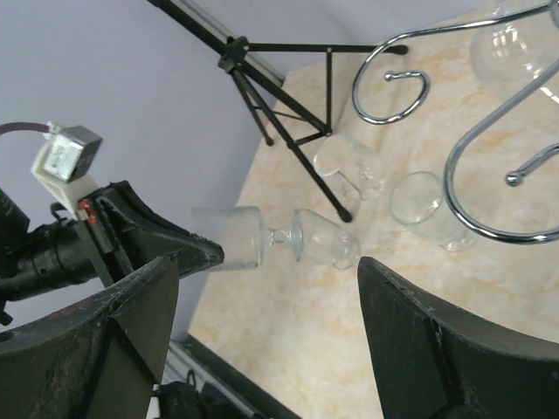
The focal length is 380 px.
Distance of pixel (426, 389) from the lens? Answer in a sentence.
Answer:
Pixel (426, 389) has a depth from the camera of 8.4 centimeters.
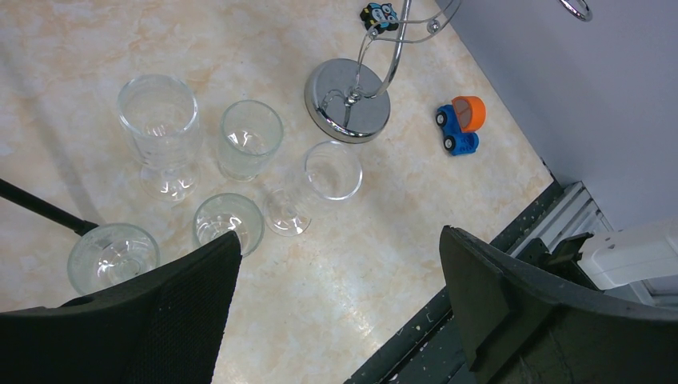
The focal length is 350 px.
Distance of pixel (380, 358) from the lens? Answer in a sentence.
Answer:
Pixel (380, 358) has a depth from the camera of 47.4 centimeters.
